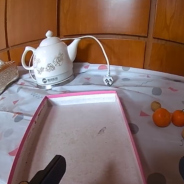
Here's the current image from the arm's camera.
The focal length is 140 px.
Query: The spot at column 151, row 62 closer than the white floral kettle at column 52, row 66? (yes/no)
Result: no
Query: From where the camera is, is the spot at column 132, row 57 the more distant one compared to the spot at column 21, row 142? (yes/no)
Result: yes
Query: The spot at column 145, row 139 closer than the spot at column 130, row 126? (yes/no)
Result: yes
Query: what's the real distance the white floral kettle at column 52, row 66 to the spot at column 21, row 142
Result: 0.285 m
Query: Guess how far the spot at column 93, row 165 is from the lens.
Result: 0.186 m
